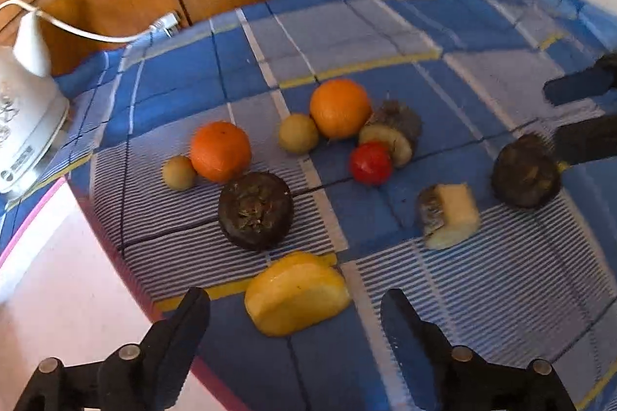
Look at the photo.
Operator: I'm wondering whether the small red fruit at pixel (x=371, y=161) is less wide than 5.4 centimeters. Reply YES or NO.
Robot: YES
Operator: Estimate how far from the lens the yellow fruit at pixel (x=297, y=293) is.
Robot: Its depth is about 0.125 meters.
